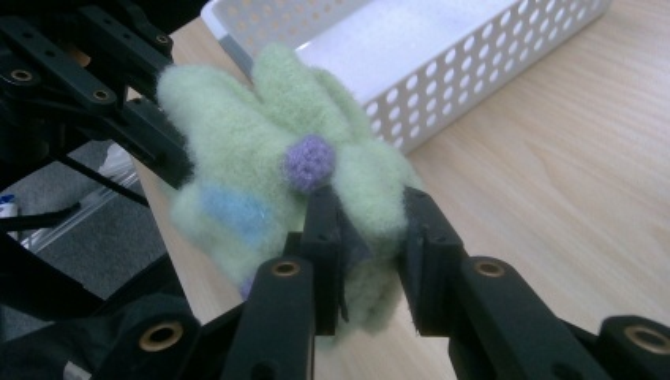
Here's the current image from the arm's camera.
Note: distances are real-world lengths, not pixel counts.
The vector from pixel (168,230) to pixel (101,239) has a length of 125.1 centimetres.
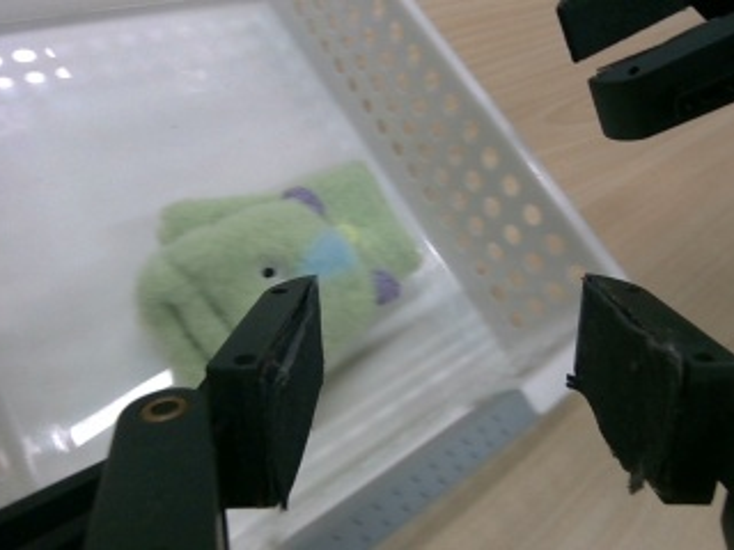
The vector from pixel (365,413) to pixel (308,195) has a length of 9.6 centimetres.
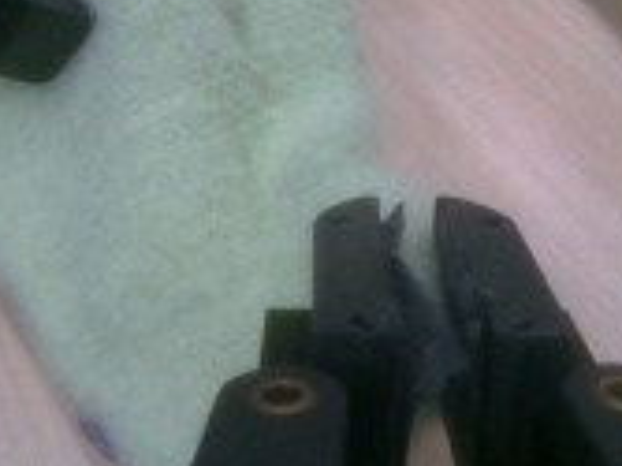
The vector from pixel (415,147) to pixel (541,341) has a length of 8.9 centimetres.
